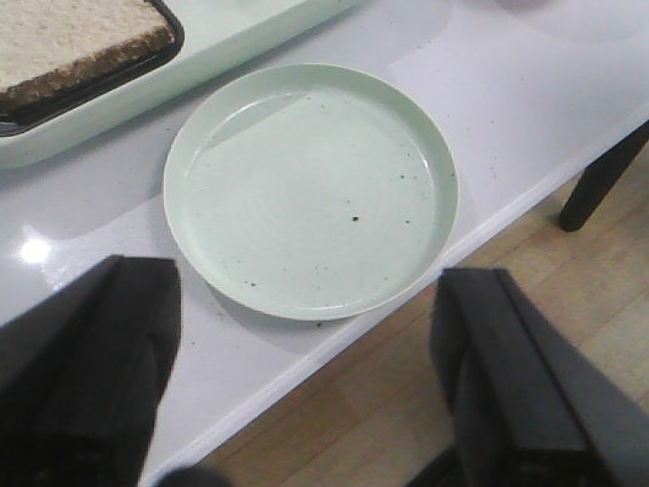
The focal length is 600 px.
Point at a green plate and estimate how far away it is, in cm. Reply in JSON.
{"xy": [309, 179], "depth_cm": 39.7}
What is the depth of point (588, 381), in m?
0.081
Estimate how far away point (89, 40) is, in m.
0.360
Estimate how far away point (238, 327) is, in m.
0.350
